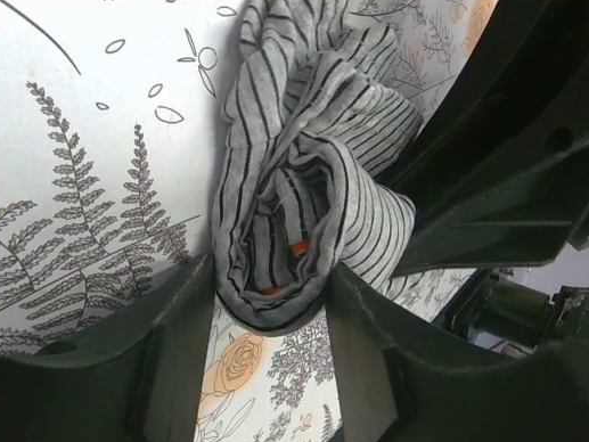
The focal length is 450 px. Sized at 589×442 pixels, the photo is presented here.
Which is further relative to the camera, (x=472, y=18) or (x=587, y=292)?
(x=587, y=292)

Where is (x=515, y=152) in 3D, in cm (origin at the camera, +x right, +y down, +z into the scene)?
(7.5, -2.4, 15.5)

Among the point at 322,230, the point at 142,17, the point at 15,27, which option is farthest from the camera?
the point at 322,230

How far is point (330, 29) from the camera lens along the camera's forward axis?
0.523 ft

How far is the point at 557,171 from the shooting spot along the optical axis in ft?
0.536

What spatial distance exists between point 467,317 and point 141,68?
17.22 inches

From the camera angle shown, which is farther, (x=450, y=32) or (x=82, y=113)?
(x=450, y=32)

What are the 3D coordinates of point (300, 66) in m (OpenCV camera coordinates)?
(0.002, -0.052, 0.149)

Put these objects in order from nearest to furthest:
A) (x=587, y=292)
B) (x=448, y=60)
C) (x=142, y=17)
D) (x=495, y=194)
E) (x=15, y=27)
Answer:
1. (x=15, y=27)
2. (x=142, y=17)
3. (x=495, y=194)
4. (x=448, y=60)
5. (x=587, y=292)

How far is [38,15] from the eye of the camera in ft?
0.295

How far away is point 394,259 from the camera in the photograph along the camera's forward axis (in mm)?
158

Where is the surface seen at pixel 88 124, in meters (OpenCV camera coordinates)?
(-0.050, -0.023, 0.105)

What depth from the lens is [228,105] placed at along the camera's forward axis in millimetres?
135

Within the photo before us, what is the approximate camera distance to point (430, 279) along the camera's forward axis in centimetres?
35.2

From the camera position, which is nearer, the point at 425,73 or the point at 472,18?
the point at 425,73

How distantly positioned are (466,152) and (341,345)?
4.57 inches

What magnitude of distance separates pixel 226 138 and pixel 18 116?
62 mm

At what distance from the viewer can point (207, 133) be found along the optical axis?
0.136 meters

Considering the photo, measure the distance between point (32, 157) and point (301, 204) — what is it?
0.251 feet

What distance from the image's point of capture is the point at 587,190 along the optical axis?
0.522 feet

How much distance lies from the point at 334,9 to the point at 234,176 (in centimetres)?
6.9

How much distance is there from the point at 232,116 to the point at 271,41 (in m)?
0.025

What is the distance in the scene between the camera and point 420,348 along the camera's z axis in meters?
0.077
